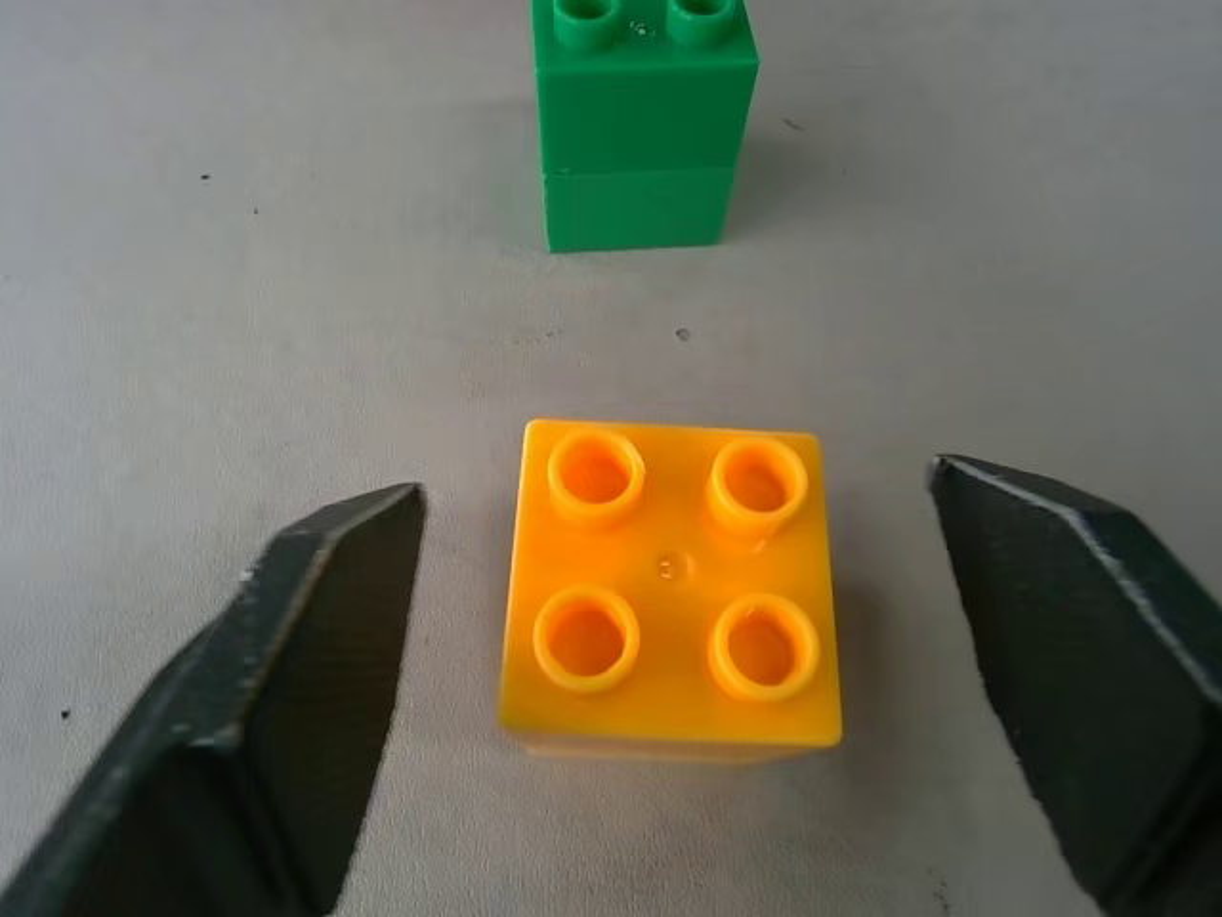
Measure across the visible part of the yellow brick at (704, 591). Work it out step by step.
Physical size ≈ 3.8 cm
Edge pixels: (508, 582), (832, 597)
Apparent size = √((832 - 508)² + (597 - 582)²) = 324 px
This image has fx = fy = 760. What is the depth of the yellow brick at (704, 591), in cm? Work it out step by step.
Distance = focal length × physical size / apparent size = 760 × 3.8 / 324 = 8.9 cm
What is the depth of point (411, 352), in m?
0.127
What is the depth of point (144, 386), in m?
0.123
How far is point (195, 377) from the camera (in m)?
0.124
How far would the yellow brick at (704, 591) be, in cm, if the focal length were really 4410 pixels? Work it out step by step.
Distance = focal length × physical size / apparent size = 4410 × 3.8 / 324 = 51.7 cm
